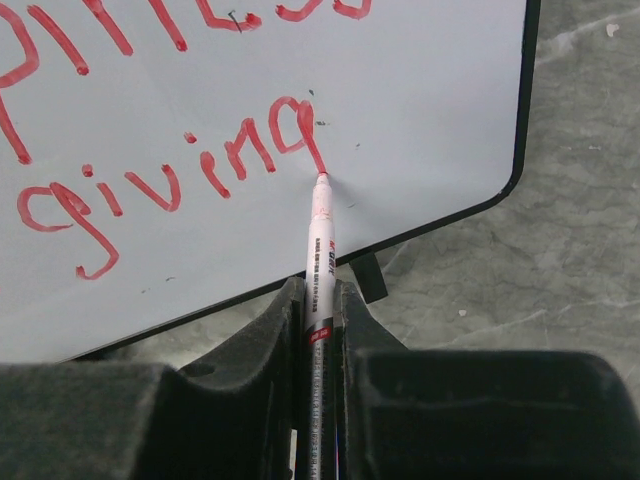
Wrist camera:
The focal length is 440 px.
The depth of the whiteboard near (x=409, y=90) is 15.8 cm.
In this image, the depth of the spot at pixel (x=508, y=298) is roughly 23.9 cm.
The marker near (x=321, y=230) is more remote from the camera than the spot at pixel (x=226, y=31) by 2.4 cm.
From the lens, the spot at pixel (x=464, y=65) is about 15.5 cm away.
Between the spot at pixel (x=310, y=436) and the spot at pixel (x=95, y=301), the lens is nearest to the spot at pixel (x=310, y=436).
The camera is separated from the spot at pixel (x=218, y=278) by 20.6 cm.
